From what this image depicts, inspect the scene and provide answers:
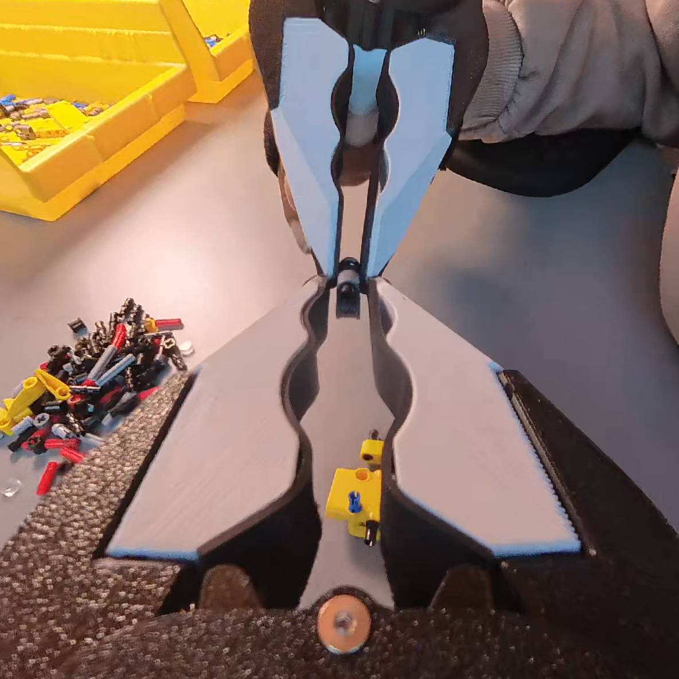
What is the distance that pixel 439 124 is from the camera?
0.163 m

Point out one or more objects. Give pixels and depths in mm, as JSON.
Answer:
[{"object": "grey table", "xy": [552, 287], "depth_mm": 279}, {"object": "pale sleeve", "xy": [582, 67], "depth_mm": 309}, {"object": "grey bush", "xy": [348, 298], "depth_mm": 151}, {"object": "small yellow block", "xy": [352, 493], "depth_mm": 196}]

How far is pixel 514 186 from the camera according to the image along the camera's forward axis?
34.0 cm

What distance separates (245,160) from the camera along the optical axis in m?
0.420

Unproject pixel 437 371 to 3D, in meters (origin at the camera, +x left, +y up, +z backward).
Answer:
(-0.021, -0.007, -0.096)

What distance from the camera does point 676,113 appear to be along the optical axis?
337 mm

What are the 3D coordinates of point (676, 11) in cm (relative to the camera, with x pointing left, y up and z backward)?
(-21.3, 20.7, -27.8)

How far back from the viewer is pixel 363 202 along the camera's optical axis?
13.88 inches

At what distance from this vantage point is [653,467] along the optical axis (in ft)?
0.666

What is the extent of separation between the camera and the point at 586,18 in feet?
0.971

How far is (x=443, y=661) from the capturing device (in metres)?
0.049

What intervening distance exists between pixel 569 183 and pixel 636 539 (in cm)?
33.1
